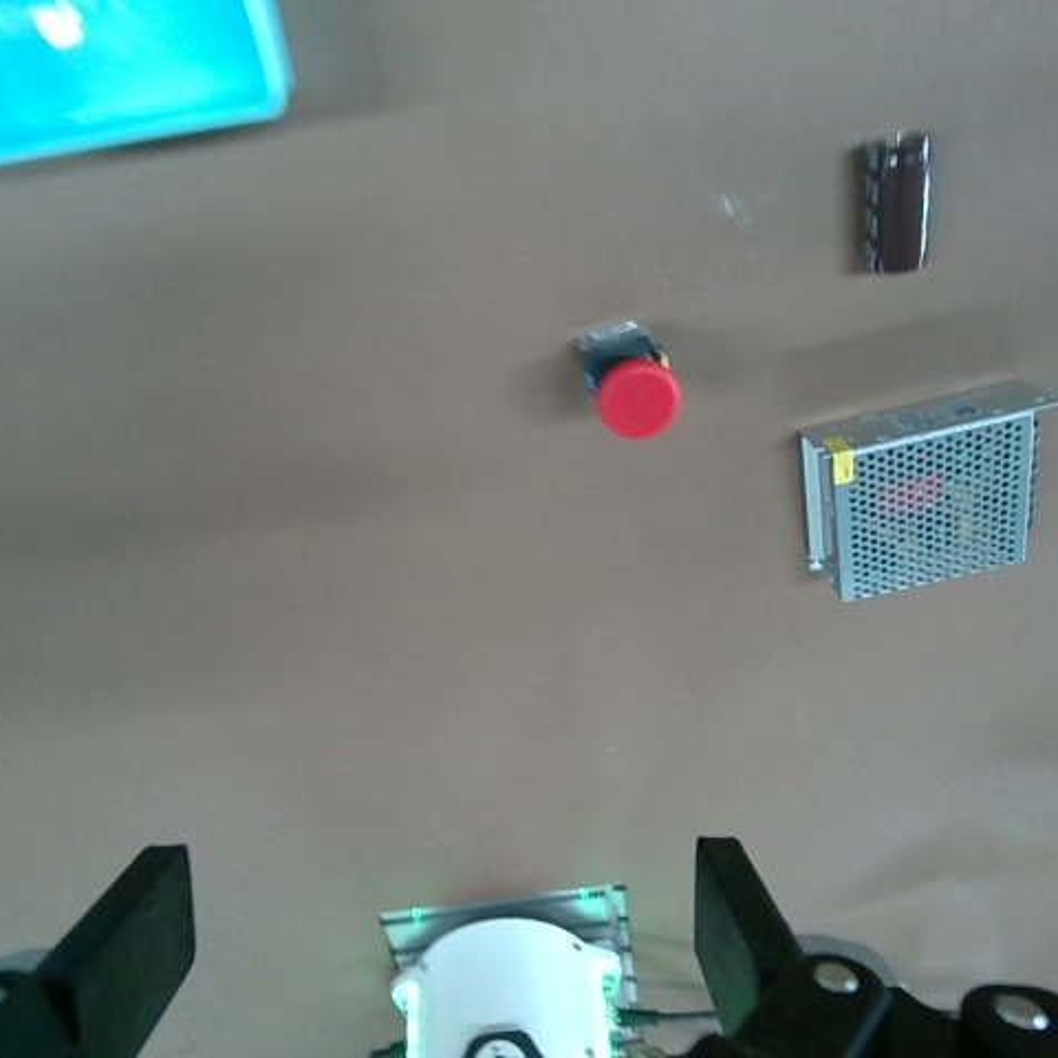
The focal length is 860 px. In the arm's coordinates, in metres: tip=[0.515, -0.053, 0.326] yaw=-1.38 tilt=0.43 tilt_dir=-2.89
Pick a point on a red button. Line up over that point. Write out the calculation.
Red button: at (640, 395)
Where the gripper would land: (461, 346)
Offset right in the image ~ 0.083 m
Offset up in the image ~ -0.004 m
Image right, in the arm's axes = (cos(yaw), sin(yaw)) = (cos(-1.38), sin(-1.38)) = (0.190, -0.982)
Image up, in the arm's axes = (-sin(yaw), cos(yaw)) = (0.982, 0.190)
Move = offset right * image right + offset up * image up = 0.083 * (0.190, -0.982) + (-0.004) * (0.982, 0.190) = (0.012, -0.082) m
Goal = tip + move = (0.515, -0.053) + (0.012, -0.082) = (0.527, -0.135) m
Length of the move = sqrt(0.012**2 + (-0.082)**2) = 0.083 m
Lined up before the move (within 0.02 m)? 0.083 >= 0.02, so no
